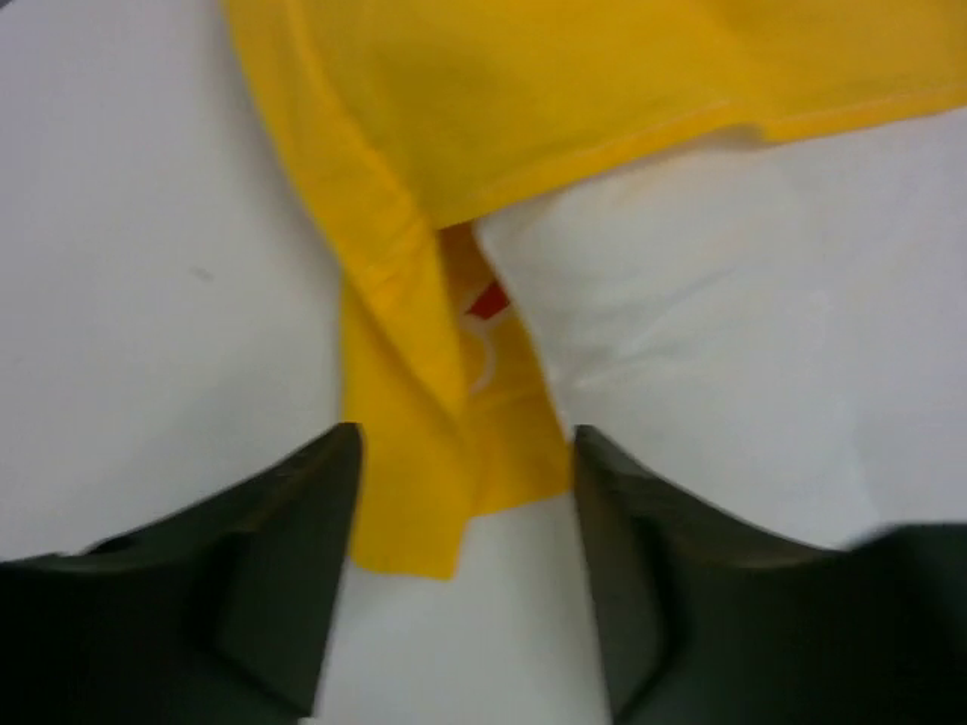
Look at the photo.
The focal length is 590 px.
From what you can see on screen, is the yellow pillowcase at pixel (417, 117) up or down from the pillow at pixel (692, 249)?
up
Would you say the yellow pillowcase at pixel (417, 117) is to the right of my fingertips?
nope
relative to the yellow pillowcase at pixel (417, 117), is the pillow at pixel (692, 249) left or right in the picture?
right
